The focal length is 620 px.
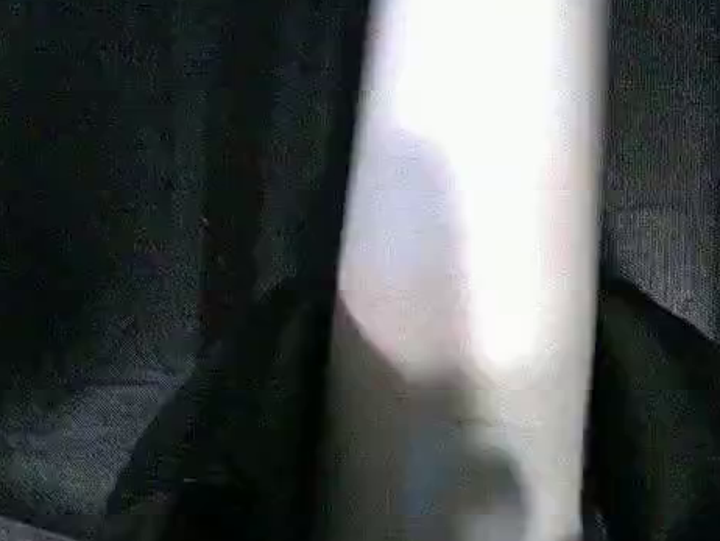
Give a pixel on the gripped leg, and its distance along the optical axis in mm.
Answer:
[482, 100], 85 mm

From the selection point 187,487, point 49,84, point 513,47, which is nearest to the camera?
point 187,487

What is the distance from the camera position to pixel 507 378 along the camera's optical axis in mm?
79

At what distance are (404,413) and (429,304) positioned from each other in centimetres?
1.5

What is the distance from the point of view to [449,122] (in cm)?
8.5

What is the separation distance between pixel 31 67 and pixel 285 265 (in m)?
0.086

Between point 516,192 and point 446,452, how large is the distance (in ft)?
0.117

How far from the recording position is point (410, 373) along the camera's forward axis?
8.1cm

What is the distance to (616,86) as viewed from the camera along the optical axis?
0.115 meters

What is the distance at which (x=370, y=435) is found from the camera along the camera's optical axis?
3.26 inches

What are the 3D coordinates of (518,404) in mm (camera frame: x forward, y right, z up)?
(79, 20, -17)

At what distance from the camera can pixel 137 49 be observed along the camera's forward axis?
14.6 cm

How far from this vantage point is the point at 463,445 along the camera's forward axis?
7.8 centimetres

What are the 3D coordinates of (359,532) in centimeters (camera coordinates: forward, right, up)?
(8.2, 0.0, -3.4)

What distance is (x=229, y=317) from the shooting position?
0.426ft

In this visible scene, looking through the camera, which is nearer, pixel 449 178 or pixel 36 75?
pixel 449 178
